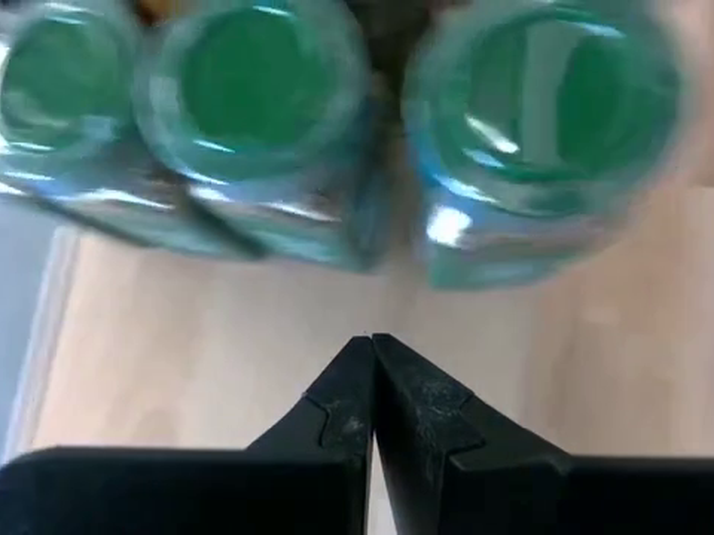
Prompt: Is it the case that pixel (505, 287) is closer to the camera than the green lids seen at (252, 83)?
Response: Nope.

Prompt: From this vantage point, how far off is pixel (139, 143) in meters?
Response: Somewhere near 0.097 m.

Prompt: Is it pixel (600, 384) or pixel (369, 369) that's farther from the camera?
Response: Pixel (600, 384), by depth.

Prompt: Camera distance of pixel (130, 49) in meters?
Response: Roughly 0.093 m from the viewpoint.

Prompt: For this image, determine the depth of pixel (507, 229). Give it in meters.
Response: Depth: 0.093 m.

